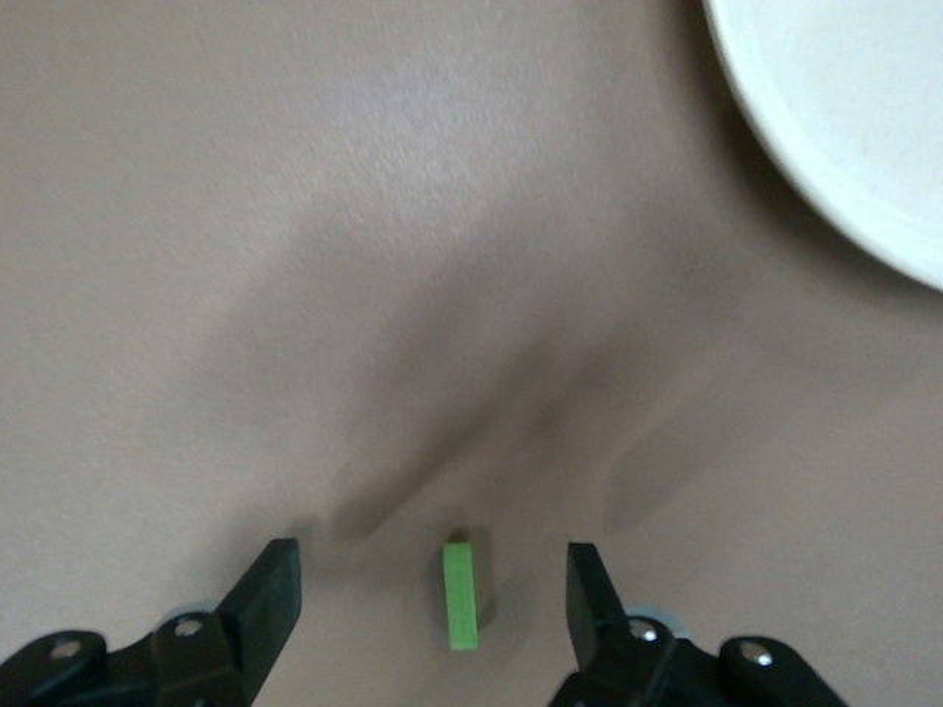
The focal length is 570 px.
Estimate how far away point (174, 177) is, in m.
0.150
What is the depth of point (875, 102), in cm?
15.0
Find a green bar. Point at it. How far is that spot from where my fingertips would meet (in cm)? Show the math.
Where the fingertips would meet: pixel (437, 563), depth ~ 16.4 cm
Green bar: pixel (457, 553), depth ~ 16.4 cm
Forward = object depth - fingertip depth = 16.4 - 16.4 = 0.0 cm
Right of the fingertips ~ 0.6 cm
Down from the fingertips ~ -0.3 cm
Total distance = sqrt(forward**2 + right**2 + down**2) = sqrt(0.0**2 + 0.6**2 + (-0.3)**2) = 0.7 cm
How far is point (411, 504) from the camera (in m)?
0.167
